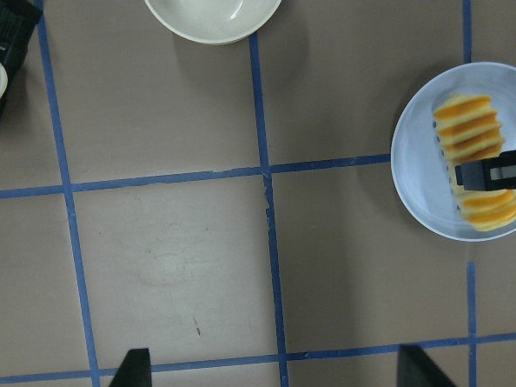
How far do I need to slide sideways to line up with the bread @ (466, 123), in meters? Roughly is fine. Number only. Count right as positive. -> 0.23
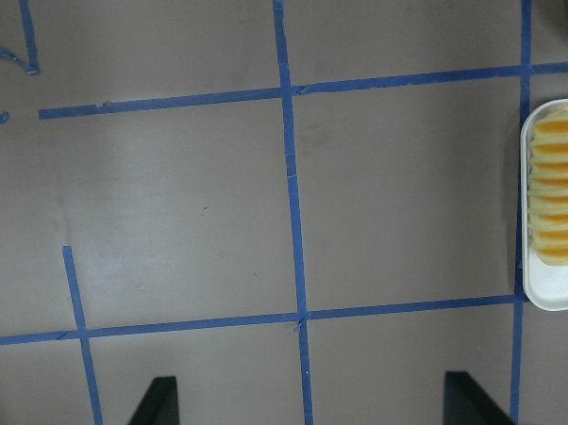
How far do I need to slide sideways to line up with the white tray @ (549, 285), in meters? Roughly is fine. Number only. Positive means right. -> 0.28
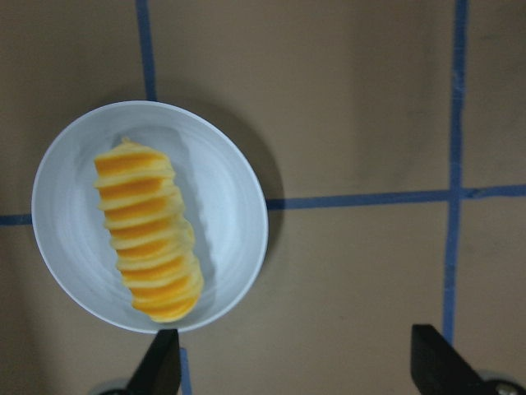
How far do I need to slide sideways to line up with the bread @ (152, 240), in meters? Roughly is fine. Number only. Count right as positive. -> -0.10
